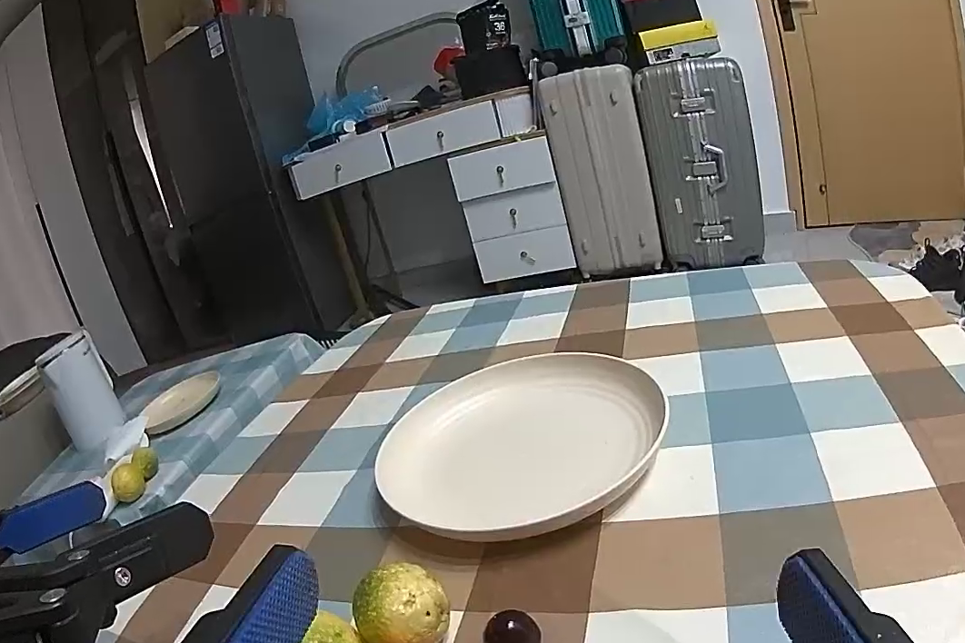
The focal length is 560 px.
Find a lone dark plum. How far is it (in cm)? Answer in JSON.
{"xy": [511, 638], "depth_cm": 23.3}
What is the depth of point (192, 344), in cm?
243.6
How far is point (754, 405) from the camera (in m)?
0.375
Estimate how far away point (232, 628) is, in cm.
7.9
